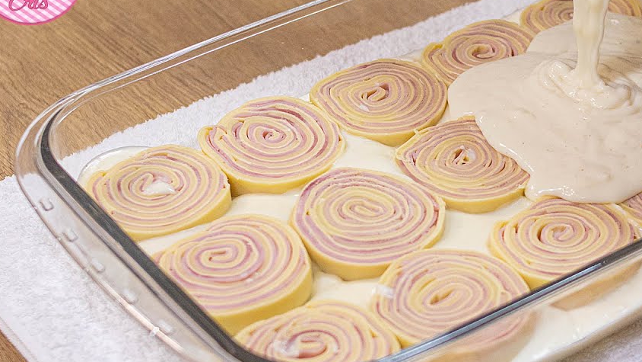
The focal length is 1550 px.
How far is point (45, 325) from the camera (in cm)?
60.9
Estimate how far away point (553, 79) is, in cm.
69.3
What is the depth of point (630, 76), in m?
0.697
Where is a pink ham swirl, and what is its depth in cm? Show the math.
Location: (453, 304)
Edges: (383, 275), (523, 343)
Apparent span = √((523 − 383)² + (343 − 275)²) = 156 px
Actual span ≈ 5.9 cm
Distance from the camera = focal length × actual span / apparent span = 1550 × 5.9 / 156 = 58.6 cm
